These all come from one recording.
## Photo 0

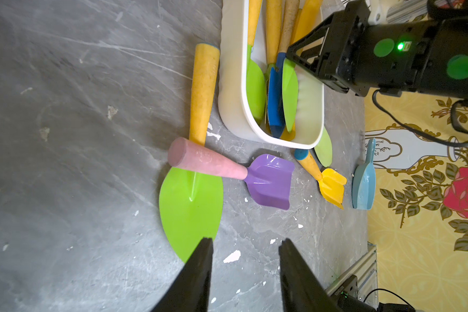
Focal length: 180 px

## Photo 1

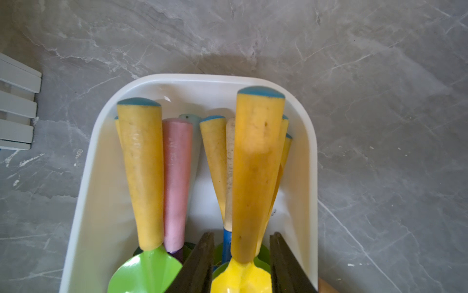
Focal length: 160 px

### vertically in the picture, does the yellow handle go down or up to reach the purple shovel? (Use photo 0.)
down

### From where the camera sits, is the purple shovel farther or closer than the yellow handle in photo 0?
farther

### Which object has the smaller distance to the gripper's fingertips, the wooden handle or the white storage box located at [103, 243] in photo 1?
wooden handle

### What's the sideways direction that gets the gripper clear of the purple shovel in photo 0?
left

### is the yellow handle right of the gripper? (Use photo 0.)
Nope

